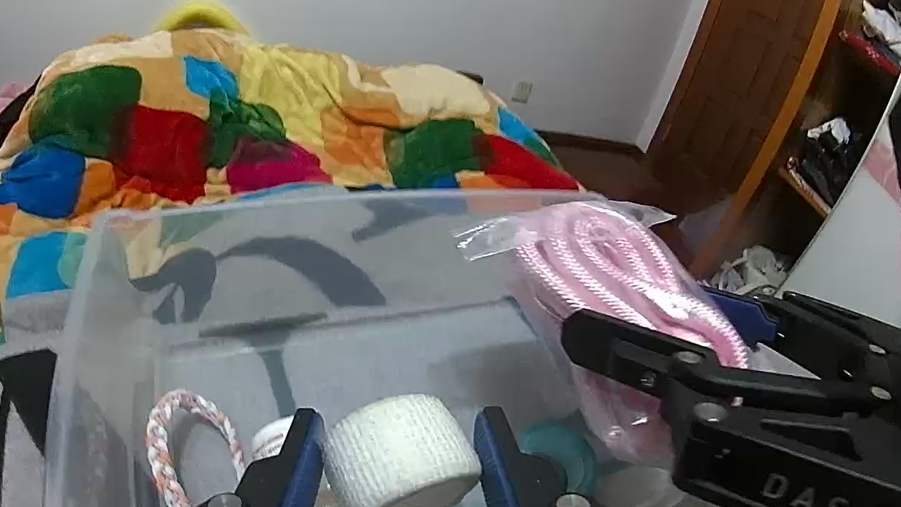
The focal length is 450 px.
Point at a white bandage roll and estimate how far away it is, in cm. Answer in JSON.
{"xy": [401, 460], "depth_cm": 9.9}
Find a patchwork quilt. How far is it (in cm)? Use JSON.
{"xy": [161, 120], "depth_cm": 48.1}
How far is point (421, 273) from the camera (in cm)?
22.4
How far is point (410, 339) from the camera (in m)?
0.231
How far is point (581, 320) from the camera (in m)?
0.134
